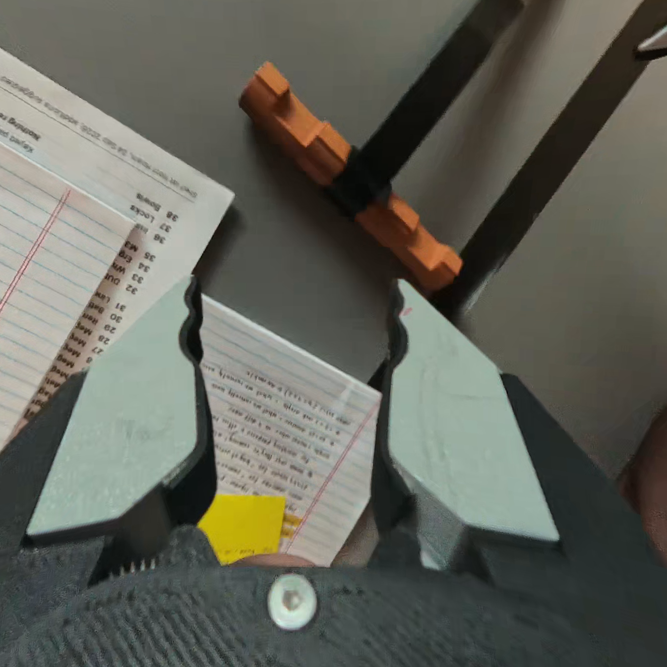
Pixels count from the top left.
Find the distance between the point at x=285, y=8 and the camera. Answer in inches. 6.4
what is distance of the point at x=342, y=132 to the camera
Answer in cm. 17.9
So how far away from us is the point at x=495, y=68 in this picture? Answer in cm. 19.7
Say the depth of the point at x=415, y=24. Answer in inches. 7.1
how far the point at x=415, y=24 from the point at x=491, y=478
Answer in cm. 19.6
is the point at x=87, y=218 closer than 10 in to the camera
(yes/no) yes
